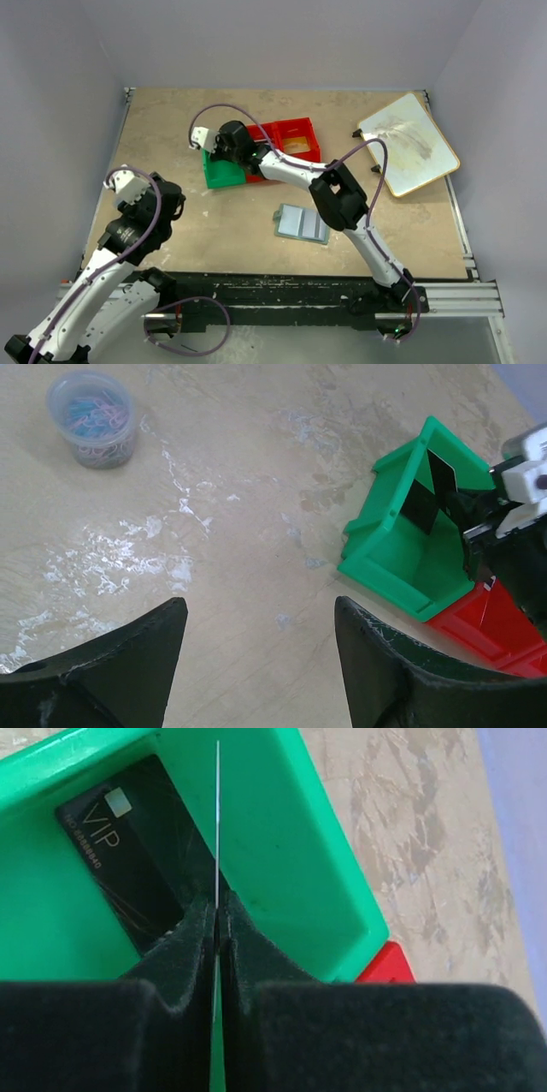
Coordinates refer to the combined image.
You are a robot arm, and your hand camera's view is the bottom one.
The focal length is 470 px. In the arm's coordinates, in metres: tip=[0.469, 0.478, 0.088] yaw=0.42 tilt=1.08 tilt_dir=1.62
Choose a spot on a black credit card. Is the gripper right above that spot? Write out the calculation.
Black credit card: at (124, 857)
Going straight down, the gripper lands at: (140, 897)
Error right in the image ~ -0.008 m
Error up in the image ~ 0.017 m
Image right, in the arm's axes = (cos(yaw), sin(yaw)) = (cos(0.42), sin(0.42)) = (0.913, 0.408)
Image up, in the arm's axes = (-sin(yaw), cos(yaw)) = (-0.408, 0.913)
Move = error right * image right + error up * image up = -0.008 * (0.913, 0.408) + 0.017 * (-0.408, 0.913) = (-0.014, 0.012) m
Goal = tip + move = (0.469, 0.478) + (-0.014, 0.012) = (0.455, 0.490) m
Distance to move = sqrt((-0.014)**2 + 0.012**2) = 0.018 m
Lined up (within 0.02 m)? 0.018 < 0.02, so yes
